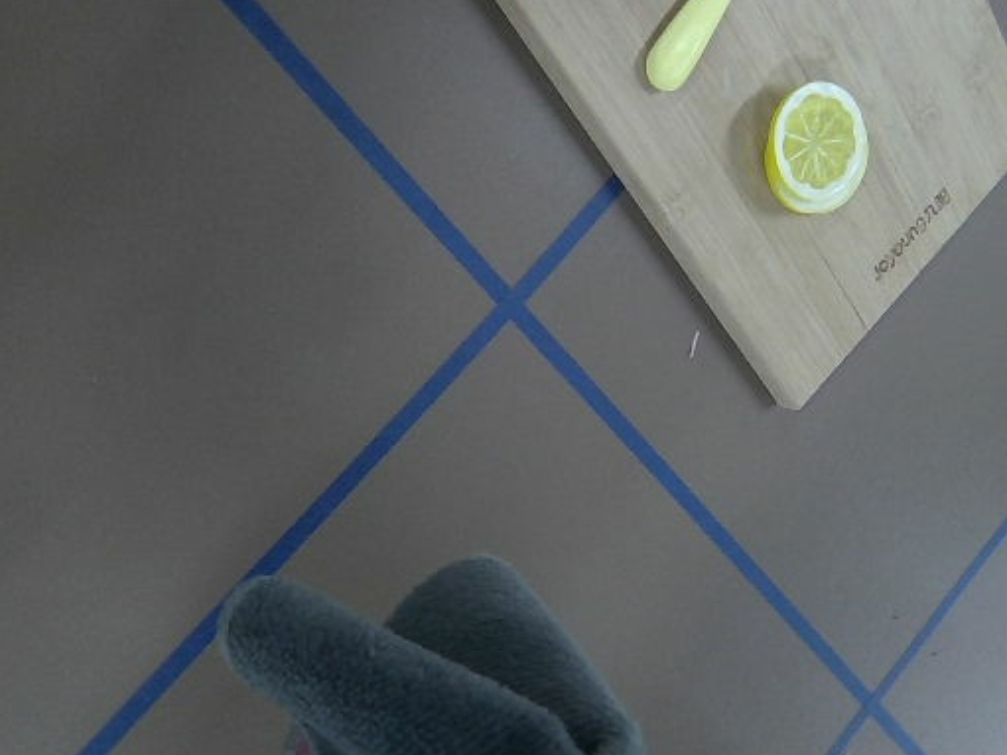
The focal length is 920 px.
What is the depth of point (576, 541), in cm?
48.3
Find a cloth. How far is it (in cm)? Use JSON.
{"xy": [438, 702], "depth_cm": 14.2}
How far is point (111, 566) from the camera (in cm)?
38.2
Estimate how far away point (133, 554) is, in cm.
38.5
